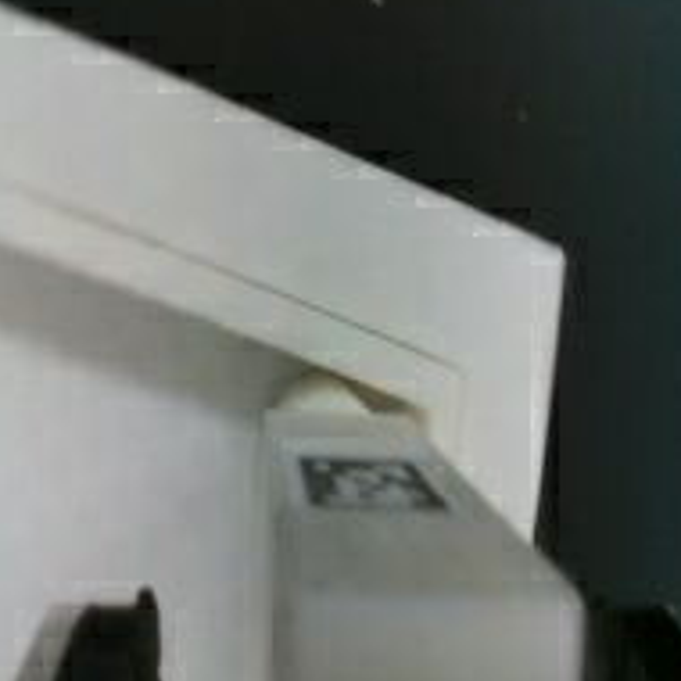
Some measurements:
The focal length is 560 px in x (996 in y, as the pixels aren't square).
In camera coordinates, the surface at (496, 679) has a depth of 6.5 centimetres.
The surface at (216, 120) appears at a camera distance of 12.1 centimetres.
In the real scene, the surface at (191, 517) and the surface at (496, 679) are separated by 10.2 centimetres, point to point.
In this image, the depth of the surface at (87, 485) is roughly 14.6 centimetres.
